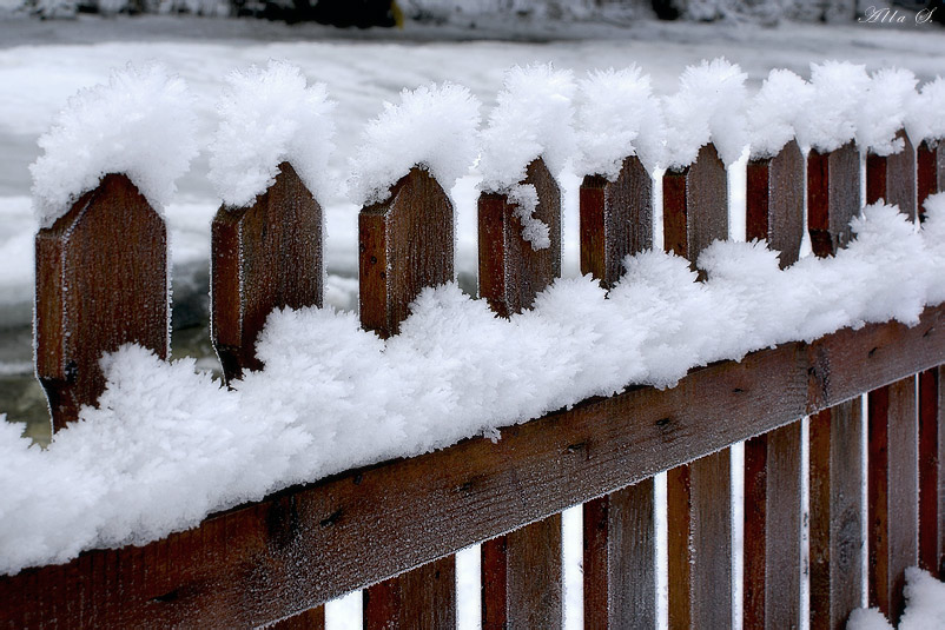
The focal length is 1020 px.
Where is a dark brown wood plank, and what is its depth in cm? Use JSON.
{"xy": [99, 292], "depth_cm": 67.7}
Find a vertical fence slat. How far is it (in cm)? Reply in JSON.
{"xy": [891, 428], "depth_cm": 158.6}
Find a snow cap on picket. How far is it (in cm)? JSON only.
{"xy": [117, 140], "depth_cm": 66.6}
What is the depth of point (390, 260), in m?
0.851
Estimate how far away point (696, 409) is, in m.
1.124
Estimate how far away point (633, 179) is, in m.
1.084
